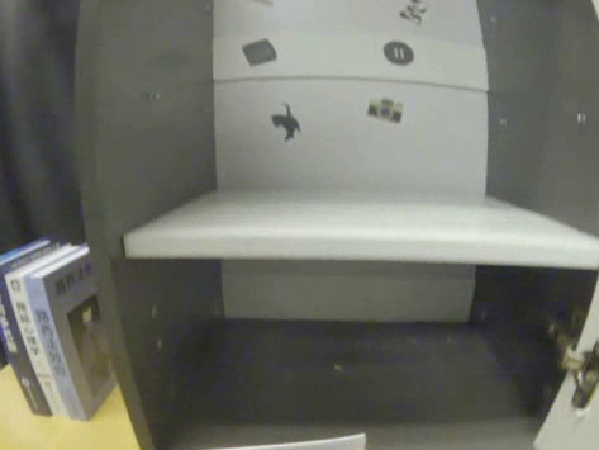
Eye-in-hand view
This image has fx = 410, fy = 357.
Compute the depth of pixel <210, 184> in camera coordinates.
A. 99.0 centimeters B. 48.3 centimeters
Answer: B
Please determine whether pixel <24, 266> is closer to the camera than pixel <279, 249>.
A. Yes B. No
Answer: B
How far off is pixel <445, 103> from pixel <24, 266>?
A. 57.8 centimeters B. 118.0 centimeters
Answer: A
